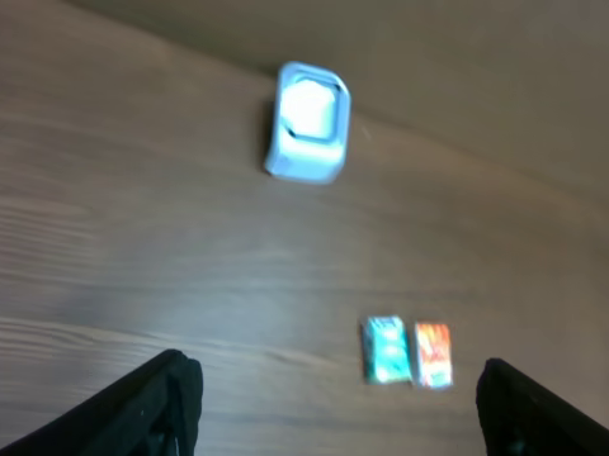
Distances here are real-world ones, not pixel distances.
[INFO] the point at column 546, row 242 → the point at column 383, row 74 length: 431 mm.
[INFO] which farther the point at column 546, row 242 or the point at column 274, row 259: The point at column 546, row 242.
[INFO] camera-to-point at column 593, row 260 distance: 750 mm.
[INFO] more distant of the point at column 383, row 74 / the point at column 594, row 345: The point at column 594, row 345.
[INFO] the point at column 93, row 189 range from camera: 470 mm.
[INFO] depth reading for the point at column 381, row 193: 612 mm.
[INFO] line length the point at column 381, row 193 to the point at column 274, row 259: 200 mm.
